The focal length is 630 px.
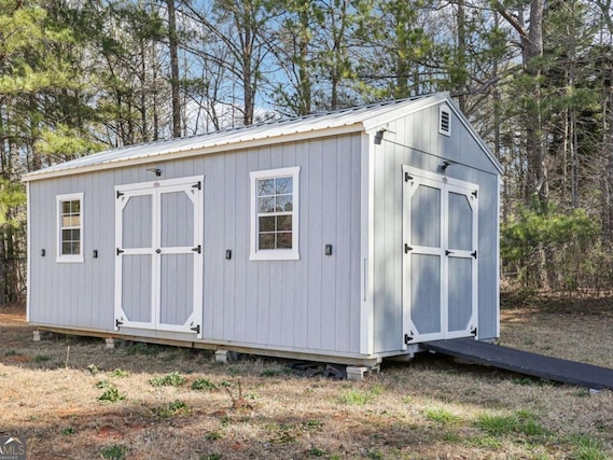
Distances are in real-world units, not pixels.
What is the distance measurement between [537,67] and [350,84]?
3629 mm

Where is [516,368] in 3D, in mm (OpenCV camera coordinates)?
(1934, 1279, 5835)

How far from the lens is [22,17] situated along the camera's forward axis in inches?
458

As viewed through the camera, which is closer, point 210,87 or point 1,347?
point 1,347

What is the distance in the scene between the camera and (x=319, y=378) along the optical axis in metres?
6.15

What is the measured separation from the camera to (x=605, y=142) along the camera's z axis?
1413 centimetres

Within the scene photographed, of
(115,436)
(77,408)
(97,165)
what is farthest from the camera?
(97,165)

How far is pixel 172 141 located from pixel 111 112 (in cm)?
680

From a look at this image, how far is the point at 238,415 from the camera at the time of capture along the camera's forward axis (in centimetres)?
449

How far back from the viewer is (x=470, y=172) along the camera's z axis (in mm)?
7891

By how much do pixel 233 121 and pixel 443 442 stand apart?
52.0 ft

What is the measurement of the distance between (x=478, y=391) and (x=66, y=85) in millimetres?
10422

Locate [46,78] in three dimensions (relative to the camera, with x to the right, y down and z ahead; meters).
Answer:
(-4.87, -2.85, 11.81)

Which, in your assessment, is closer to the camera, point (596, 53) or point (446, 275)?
point (446, 275)

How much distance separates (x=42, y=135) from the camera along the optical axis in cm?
1243

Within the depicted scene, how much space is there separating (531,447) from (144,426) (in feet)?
8.18

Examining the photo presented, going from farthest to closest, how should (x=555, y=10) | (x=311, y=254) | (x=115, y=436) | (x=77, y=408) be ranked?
(x=555, y=10), (x=311, y=254), (x=77, y=408), (x=115, y=436)

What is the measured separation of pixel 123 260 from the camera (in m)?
8.08

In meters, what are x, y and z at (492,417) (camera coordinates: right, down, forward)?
(1.30, 1.31, 4.41)

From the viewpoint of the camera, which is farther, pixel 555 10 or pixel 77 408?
pixel 555 10

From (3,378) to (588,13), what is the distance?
12.3 m

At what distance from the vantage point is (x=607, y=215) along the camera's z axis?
42.4ft

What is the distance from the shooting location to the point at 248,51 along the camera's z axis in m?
16.5
